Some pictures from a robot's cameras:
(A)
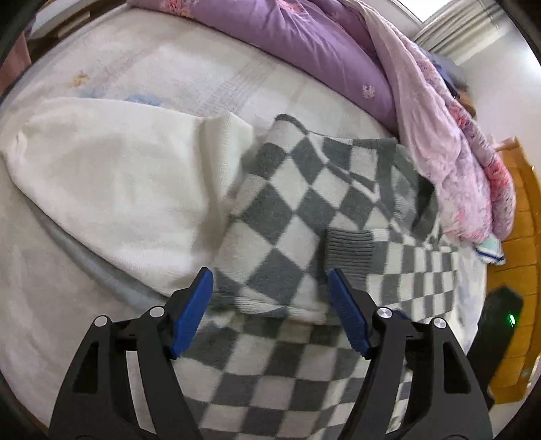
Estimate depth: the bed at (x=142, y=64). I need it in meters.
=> 0.224m
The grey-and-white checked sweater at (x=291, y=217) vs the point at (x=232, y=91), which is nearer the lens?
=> the grey-and-white checked sweater at (x=291, y=217)
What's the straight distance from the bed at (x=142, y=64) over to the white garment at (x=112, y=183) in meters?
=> 0.233m
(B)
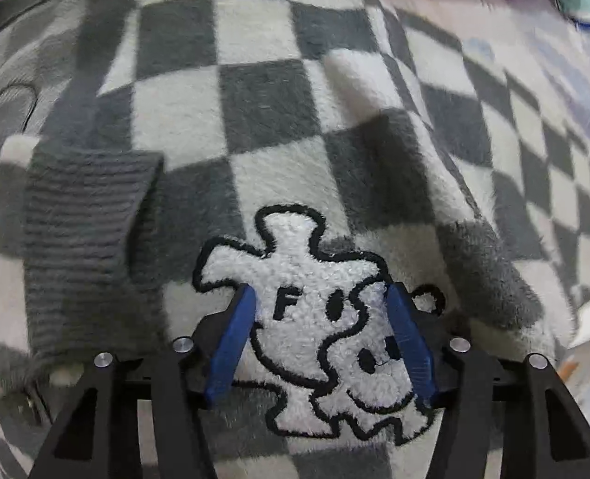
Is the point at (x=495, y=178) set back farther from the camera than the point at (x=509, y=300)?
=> yes
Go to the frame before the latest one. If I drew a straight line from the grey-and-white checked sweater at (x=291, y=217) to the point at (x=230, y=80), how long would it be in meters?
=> 0.250m
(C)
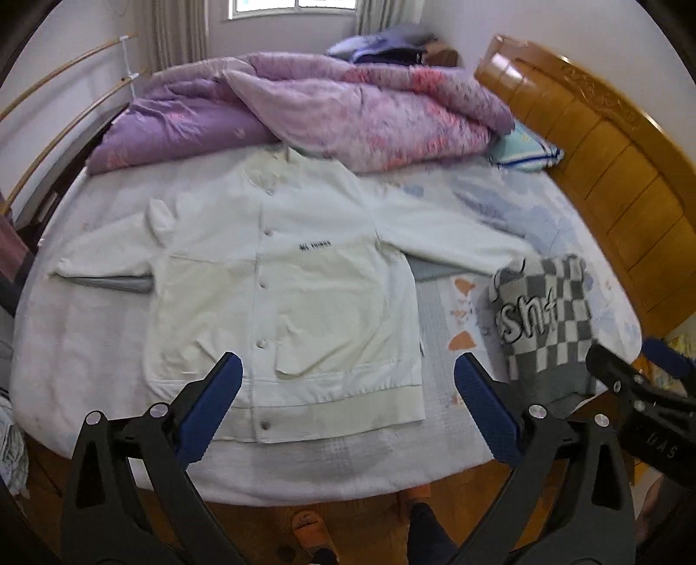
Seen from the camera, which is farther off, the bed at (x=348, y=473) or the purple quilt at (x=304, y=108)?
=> the purple quilt
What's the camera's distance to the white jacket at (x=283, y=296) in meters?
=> 0.473m
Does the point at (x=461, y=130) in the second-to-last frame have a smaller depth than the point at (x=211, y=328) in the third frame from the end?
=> yes
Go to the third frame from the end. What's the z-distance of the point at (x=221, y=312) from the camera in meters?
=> 0.189m
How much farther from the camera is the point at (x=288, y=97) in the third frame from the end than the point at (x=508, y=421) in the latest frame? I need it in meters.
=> 0.251m
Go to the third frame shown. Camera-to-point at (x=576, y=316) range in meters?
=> 0.419m
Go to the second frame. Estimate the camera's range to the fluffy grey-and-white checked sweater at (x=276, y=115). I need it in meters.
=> 0.120m
